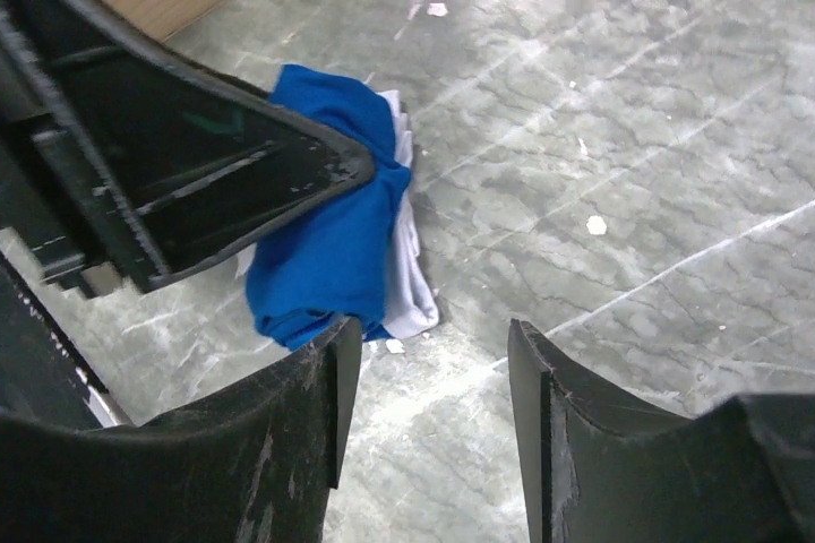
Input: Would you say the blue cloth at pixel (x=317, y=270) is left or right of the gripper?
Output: left
